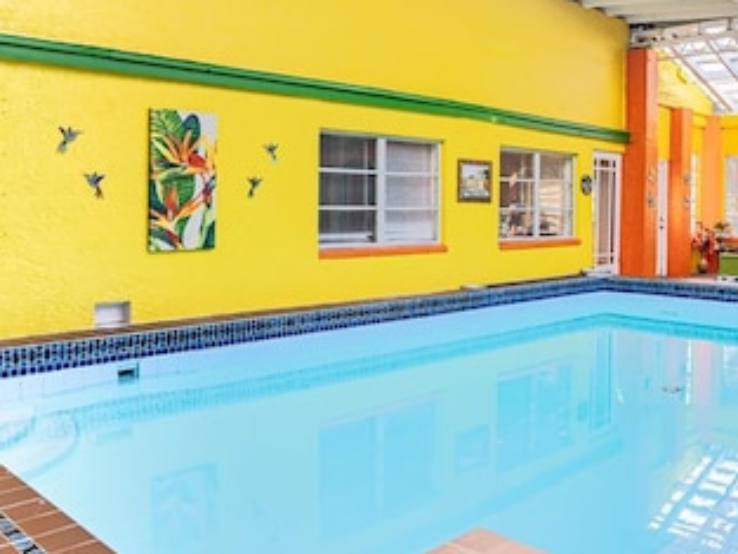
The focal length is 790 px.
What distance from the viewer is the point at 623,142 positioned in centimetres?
1200

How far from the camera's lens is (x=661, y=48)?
1184 cm

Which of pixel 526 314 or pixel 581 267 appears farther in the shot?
pixel 581 267

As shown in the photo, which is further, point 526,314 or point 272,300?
point 526,314

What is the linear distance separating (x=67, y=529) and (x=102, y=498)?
1.38 m

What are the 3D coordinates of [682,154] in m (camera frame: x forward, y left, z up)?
(13.70, -5.73, 2.24)

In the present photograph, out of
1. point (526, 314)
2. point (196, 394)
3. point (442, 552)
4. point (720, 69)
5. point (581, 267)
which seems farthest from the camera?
point (720, 69)

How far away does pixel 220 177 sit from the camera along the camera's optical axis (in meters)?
7.48

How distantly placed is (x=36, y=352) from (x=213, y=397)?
132 cm

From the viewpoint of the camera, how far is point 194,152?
7253 millimetres

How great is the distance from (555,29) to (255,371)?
22.2 feet

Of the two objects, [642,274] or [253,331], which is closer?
[253,331]

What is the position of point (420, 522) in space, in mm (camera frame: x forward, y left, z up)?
(4010, -273, -1213)

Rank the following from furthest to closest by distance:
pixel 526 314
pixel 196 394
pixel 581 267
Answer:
pixel 581 267 → pixel 526 314 → pixel 196 394

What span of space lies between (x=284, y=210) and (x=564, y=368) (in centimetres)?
313

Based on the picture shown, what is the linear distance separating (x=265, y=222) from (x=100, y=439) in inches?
121

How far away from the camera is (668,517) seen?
3.81 metres

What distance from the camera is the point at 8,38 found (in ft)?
20.4

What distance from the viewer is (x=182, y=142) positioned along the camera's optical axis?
7165mm

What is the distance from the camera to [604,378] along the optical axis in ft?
21.9

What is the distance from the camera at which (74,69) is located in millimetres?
6605

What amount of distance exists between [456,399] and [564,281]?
492cm

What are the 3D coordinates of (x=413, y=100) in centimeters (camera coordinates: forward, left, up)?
(897, -53, 203)
